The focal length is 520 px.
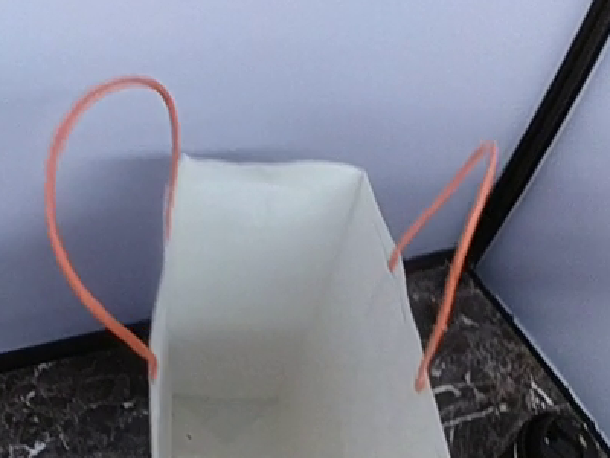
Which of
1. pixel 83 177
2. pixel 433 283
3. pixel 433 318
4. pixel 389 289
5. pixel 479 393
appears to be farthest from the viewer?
pixel 433 283

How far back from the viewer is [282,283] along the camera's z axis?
369mm

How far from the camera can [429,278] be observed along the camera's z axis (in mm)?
690

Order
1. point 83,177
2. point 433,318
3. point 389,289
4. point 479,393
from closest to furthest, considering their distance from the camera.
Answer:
point 389,289, point 83,177, point 479,393, point 433,318

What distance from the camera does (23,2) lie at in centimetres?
27.3

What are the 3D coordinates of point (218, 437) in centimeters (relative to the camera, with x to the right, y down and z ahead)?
(-7.7, 18.6, 44.0)

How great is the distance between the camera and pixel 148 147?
1.307 feet

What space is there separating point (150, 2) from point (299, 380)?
311mm

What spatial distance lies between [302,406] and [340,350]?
0.105 meters

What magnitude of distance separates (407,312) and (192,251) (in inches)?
6.04

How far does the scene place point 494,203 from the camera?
734mm

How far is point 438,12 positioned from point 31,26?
0.343 m

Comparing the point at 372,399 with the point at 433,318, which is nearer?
the point at 372,399

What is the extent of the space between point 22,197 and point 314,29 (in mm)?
264

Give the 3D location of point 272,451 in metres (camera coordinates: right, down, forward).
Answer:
(-0.029, 0.201, 0.446)

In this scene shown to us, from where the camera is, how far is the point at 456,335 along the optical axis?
2.039 feet

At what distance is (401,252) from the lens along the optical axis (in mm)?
705

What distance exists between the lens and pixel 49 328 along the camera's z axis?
0.466m

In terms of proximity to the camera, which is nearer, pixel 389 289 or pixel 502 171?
pixel 389 289

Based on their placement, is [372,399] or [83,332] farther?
[83,332]

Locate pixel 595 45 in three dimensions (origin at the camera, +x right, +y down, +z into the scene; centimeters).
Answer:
(35.8, -23.5, 55.6)

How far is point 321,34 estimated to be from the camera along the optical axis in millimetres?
408

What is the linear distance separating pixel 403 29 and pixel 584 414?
538 mm
